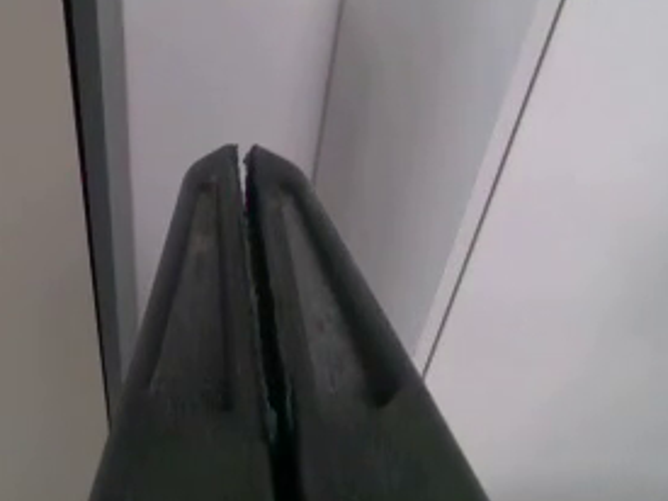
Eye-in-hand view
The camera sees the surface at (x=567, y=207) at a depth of 42.8 cm.
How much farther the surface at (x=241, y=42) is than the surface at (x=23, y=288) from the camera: 22.9 cm.
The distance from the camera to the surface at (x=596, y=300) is 48.8 cm.
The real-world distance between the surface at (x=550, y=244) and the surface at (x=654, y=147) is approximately 7.1 cm.
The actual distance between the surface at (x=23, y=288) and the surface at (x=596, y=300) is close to 32.3 cm.
